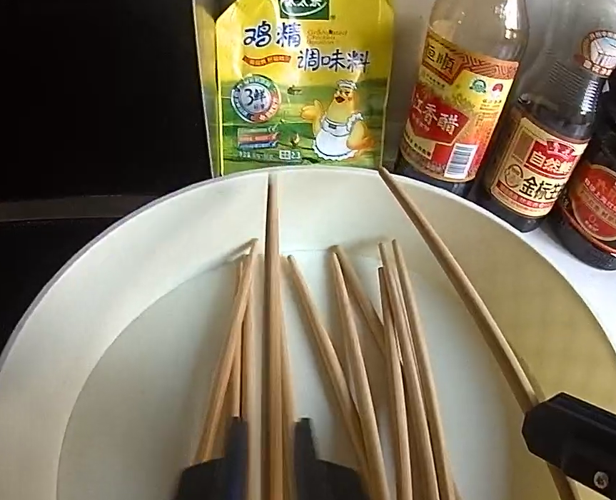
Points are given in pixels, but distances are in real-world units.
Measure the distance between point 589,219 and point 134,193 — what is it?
13.91 inches

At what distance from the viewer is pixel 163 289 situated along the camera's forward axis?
0.763 ft

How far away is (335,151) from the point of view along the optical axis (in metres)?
0.326

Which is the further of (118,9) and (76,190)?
(76,190)

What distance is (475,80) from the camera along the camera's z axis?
0.804ft

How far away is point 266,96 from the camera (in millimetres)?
302

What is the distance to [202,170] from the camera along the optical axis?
29.7cm

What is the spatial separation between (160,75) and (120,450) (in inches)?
8.30

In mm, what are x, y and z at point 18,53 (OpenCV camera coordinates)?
(-174, -133, 211)

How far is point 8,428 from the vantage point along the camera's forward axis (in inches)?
5.38

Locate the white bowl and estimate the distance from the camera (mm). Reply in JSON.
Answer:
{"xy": [21, 356], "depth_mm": 151}

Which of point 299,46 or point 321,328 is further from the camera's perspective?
point 299,46

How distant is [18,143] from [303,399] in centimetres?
26.6

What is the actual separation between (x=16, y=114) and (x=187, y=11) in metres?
0.142

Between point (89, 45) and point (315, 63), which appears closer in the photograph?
point (89, 45)

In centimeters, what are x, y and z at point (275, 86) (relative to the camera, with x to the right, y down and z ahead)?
(-2.1, -11.9, 30.0)

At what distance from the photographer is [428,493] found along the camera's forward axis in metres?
0.167

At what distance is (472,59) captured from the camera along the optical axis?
0.236 m
